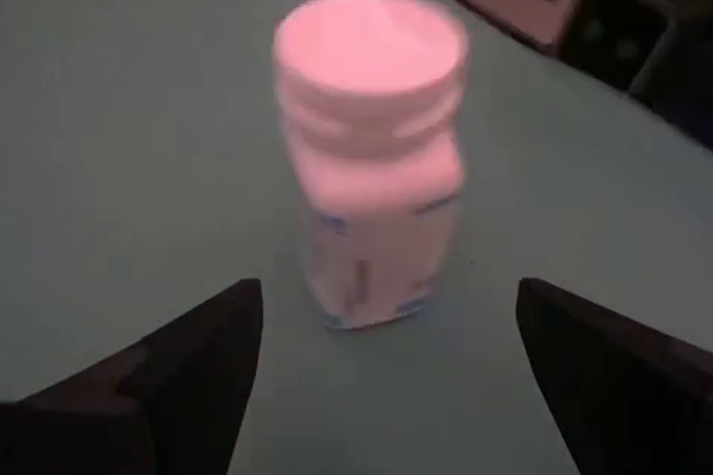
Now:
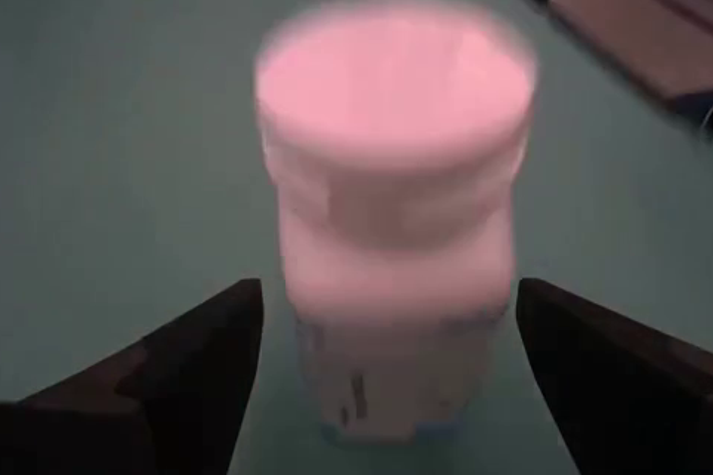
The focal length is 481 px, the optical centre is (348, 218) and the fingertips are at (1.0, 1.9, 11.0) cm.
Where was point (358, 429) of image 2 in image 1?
[358, 316]
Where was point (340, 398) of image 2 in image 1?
[345, 288]
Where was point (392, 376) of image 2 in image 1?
[385, 262]
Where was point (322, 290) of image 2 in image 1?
[336, 196]
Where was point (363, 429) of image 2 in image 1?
[362, 316]
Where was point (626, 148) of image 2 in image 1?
[504, 77]
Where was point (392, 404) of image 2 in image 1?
[384, 288]
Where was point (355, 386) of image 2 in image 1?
[359, 273]
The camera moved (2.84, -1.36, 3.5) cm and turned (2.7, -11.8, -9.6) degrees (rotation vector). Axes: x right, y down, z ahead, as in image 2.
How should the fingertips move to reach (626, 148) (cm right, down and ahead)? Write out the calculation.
Match in image 1: (504, 77)
Lens distortion: small, but there's too little parallax to triangulate reliably
Depth: about 18.8 cm
Right of the camera = (x - centre x) * depth / focal length = (626 - 348) * 18.8 / 481 = 10.9 cm
Down from the camera = (y - centre y) * depth / focal length = (148 - 218) * 18.8 / 481 = -2.7 cm
Offset = (right, down, depth) - fingertips = (10.9, -2.7, 18.8) - (1.0, 1.9, 11.0) = (9.9, -4.6, 7.8) cm
Would closing now pinch that exact spot? no
